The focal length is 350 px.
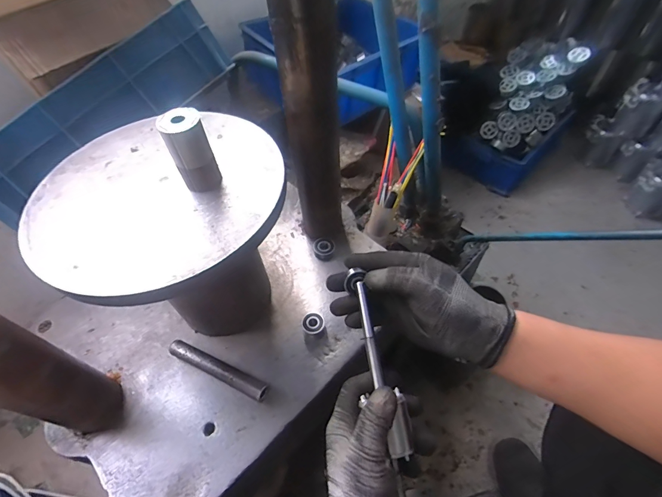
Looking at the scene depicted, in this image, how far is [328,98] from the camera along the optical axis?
1.301ft

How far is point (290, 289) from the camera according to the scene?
0.52m

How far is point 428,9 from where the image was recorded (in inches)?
15.75

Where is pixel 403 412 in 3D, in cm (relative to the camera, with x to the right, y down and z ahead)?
(6.8, 15.6, 33.5)

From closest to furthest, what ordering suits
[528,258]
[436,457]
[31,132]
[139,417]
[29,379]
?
1. [29,379]
2. [139,417]
3. [31,132]
4. [436,457]
5. [528,258]

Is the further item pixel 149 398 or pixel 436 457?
pixel 436 457

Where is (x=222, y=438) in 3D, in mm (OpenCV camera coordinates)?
(-124, 218, 399)

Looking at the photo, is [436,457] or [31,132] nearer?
[31,132]

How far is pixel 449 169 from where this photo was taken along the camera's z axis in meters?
1.17

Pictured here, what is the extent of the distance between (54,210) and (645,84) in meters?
1.44

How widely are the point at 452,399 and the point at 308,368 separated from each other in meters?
0.50

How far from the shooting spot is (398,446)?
321mm

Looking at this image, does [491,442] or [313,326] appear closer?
[313,326]

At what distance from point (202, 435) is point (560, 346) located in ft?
1.27

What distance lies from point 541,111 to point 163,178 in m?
1.09

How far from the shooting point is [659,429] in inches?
11.36

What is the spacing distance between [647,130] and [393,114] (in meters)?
0.99

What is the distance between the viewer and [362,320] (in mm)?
370

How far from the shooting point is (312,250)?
55.5cm

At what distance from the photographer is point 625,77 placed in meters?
1.07

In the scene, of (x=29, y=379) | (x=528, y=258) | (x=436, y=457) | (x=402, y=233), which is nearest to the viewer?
(x=29, y=379)

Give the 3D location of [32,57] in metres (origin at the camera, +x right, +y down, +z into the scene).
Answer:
(-0.408, -0.261, 0.471)

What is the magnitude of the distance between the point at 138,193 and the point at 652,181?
1.32 meters
